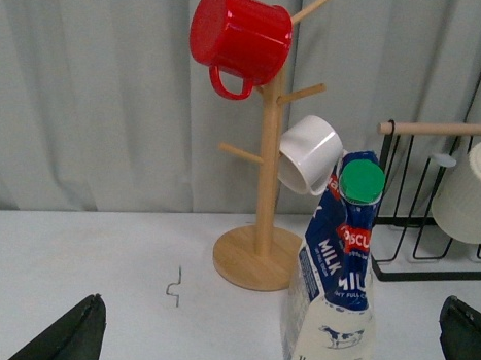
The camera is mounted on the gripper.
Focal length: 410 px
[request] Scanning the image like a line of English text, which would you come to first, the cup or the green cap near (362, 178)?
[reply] The cup.
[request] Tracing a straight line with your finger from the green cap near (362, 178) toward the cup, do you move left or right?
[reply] Left.
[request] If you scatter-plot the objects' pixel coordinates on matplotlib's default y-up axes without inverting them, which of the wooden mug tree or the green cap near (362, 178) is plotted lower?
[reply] The green cap.
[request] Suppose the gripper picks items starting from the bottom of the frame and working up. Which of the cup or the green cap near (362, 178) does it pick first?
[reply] The green cap.
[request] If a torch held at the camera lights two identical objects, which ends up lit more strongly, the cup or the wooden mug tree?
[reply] The cup.
